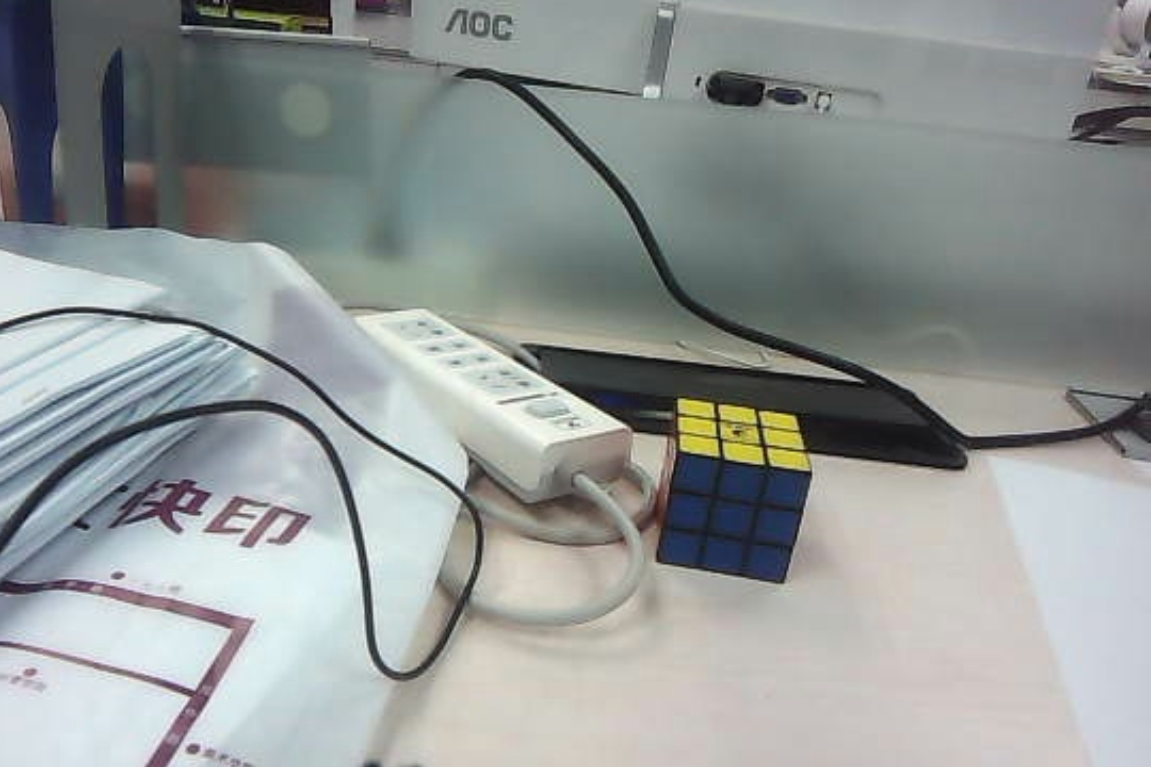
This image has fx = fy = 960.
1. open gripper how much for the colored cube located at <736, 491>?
5.7 centimetres
